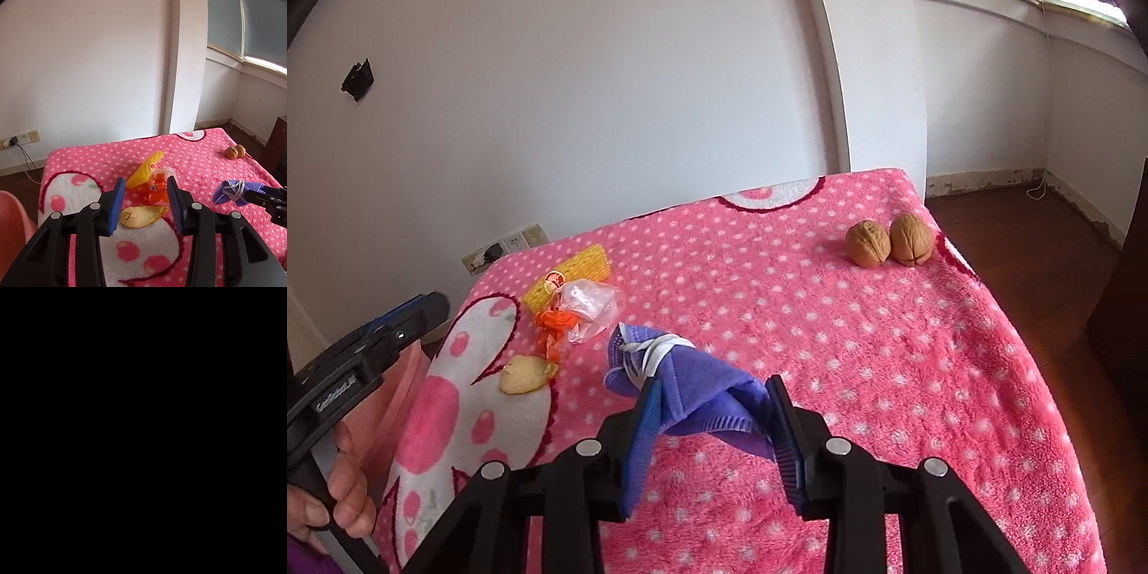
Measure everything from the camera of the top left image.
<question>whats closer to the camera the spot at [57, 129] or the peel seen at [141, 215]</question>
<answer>the peel seen at [141, 215]</answer>
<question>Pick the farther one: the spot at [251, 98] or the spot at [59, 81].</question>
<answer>the spot at [251, 98]</answer>
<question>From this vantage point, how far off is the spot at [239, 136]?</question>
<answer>about 140.9 cm</answer>
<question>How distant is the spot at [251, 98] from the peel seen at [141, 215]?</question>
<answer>about 192.1 cm</answer>
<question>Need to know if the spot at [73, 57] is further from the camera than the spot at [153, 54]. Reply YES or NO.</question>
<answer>NO</answer>
